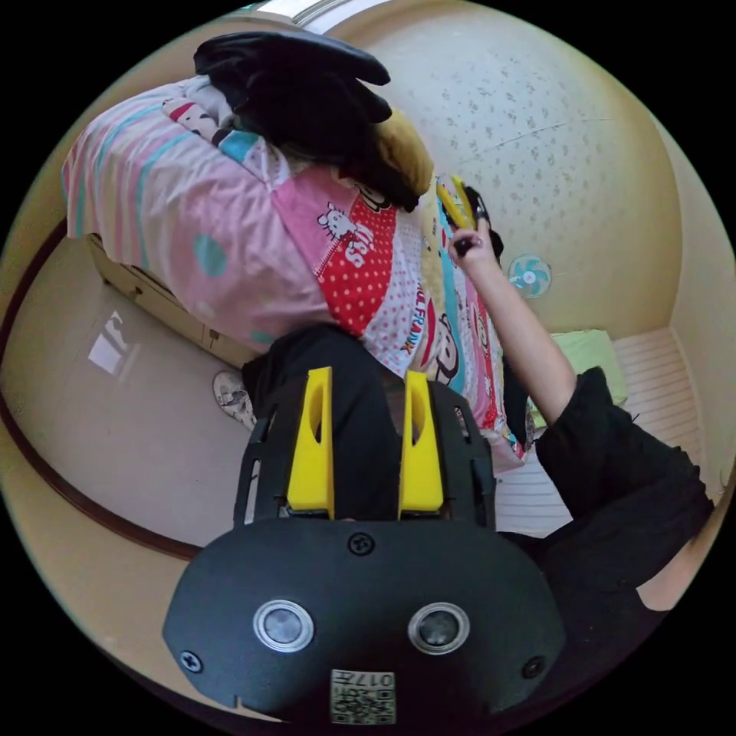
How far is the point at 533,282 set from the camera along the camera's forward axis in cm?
133.5

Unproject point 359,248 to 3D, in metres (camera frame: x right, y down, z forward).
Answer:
(-0.018, -0.192, 0.299)

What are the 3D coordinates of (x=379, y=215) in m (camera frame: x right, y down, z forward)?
(0.017, -0.333, 0.384)

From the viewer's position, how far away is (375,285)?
0.314 m

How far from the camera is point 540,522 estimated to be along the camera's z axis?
5.332ft

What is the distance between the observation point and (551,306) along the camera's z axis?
1.728 m

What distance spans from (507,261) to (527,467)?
222.4cm

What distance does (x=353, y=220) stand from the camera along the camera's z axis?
0.313 meters

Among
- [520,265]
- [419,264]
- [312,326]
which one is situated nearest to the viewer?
[312,326]

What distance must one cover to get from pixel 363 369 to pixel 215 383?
56.8cm

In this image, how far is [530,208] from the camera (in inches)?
42.11

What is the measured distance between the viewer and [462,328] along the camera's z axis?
63.0 centimetres

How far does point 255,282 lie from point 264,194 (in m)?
0.120

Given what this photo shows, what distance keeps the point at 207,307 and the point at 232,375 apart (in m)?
0.375

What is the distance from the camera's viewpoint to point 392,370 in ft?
1.209

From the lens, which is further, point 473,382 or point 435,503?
point 473,382

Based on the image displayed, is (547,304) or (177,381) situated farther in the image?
(547,304)

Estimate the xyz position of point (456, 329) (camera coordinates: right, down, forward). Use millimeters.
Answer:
(240, -128, 576)

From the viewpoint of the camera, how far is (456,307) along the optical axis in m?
0.625

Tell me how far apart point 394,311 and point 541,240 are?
6.302 feet

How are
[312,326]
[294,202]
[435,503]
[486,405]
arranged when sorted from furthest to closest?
[486,405]
[312,326]
[294,202]
[435,503]

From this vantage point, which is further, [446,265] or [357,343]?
[446,265]

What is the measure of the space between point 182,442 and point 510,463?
4.825ft
